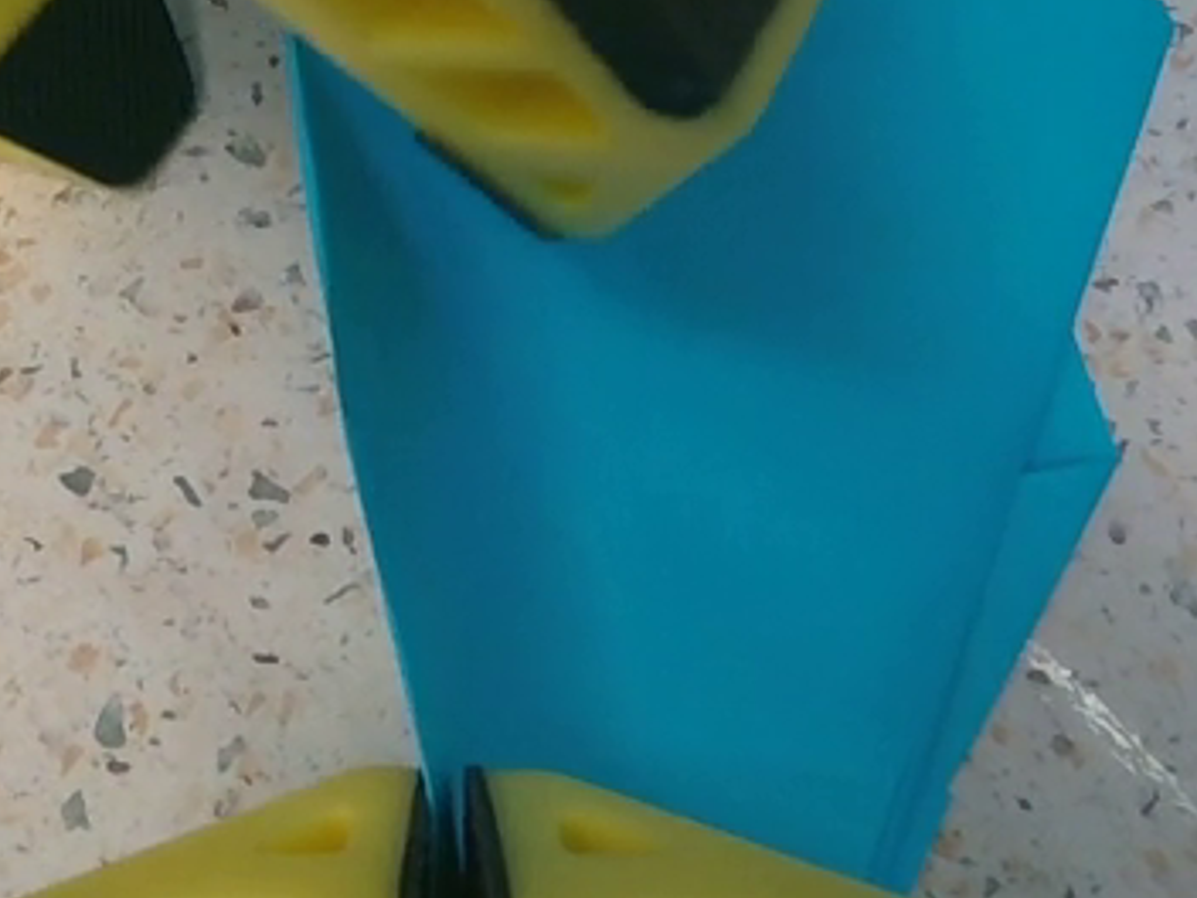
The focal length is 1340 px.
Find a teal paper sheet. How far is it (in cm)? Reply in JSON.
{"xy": [736, 477], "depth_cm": 13.1}
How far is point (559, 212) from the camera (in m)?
0.10
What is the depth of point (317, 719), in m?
0.12
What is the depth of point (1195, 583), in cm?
13.3
